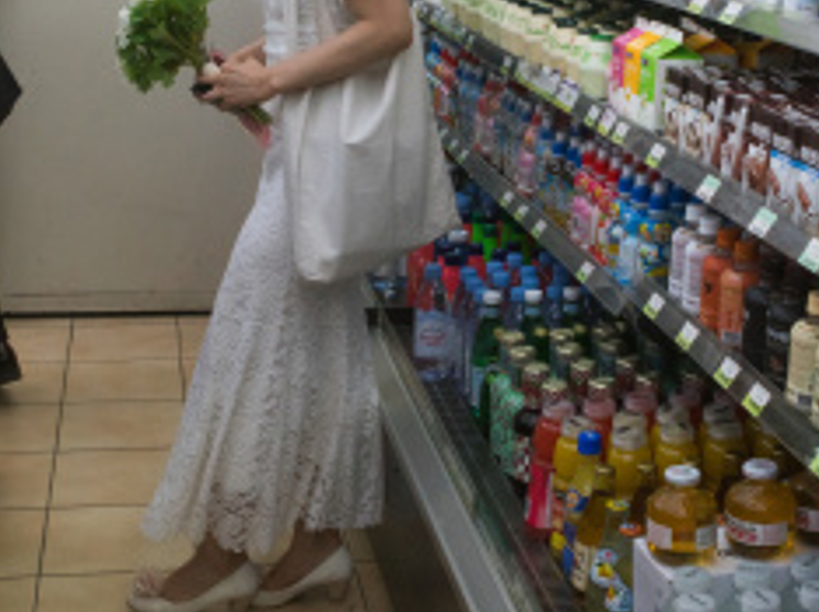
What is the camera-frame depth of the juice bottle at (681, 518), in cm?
271.3
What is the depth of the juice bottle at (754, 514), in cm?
264.5
